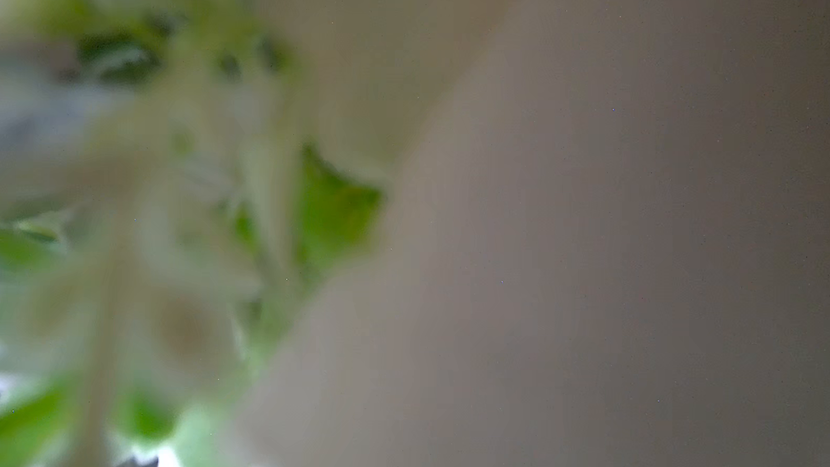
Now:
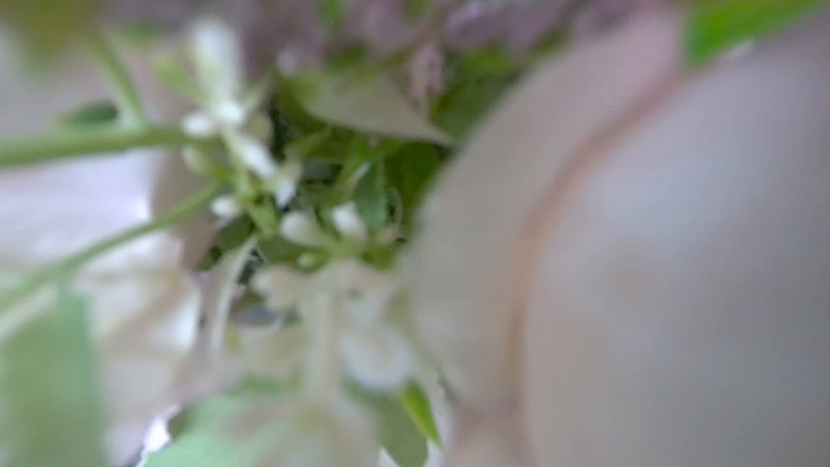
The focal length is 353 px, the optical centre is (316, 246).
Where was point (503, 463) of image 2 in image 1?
moved
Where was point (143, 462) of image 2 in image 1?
moved
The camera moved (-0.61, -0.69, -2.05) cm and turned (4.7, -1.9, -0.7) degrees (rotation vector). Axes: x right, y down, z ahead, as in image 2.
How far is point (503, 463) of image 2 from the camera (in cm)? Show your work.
Match in image 1: it moved, so can't triangulate
Depth ≈ 8.2 cm
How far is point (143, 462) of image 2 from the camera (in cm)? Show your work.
Match in image 1: it moved, so can't triangulate
Depth ≈ 8.8 cm
